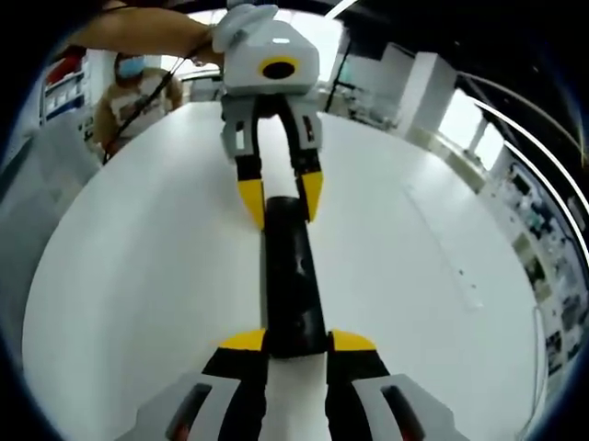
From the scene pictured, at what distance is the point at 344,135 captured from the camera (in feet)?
1.541

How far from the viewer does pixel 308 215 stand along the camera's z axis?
0.185m

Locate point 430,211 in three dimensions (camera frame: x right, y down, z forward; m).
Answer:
(0.253, -0.046, 0.302)

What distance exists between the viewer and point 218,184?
0.736 feet

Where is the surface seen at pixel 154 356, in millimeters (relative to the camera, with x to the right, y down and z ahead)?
(-101, 87, 91)

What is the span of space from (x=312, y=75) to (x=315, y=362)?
0.221 m

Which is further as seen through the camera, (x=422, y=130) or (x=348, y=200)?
(x=422, y=130)

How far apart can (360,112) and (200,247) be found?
9.473ft

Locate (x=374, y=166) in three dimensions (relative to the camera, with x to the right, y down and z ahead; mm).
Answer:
(163, -145, 365)

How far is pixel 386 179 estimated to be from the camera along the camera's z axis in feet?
1.110

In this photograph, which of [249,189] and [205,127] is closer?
[249,189]

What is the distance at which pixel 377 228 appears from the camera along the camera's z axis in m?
0.231

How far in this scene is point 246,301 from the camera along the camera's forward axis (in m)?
0.140

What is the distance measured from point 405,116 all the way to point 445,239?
10.644ft

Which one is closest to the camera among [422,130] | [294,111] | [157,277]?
[157,277]

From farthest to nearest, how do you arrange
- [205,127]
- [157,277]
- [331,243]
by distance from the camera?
[205,127] → [331,243] → [157,277]

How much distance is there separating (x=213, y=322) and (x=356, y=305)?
118 mm

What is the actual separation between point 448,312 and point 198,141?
0.466 m

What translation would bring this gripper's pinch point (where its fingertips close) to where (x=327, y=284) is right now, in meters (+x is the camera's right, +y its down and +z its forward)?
(0.016, -0.013, 0.037)

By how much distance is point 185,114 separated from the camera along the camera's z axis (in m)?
0.417

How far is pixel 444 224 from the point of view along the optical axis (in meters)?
0.289

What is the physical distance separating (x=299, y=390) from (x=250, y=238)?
13.7 cm

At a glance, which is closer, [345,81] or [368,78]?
[345,81]

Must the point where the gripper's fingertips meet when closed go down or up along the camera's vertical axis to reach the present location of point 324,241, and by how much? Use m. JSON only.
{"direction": "up", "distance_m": 0.050}

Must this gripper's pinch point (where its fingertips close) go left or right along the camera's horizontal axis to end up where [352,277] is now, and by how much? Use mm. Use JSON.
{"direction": "right", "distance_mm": 42}

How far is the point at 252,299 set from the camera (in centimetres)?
14.2

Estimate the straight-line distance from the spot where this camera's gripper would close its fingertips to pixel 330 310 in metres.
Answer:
0.028
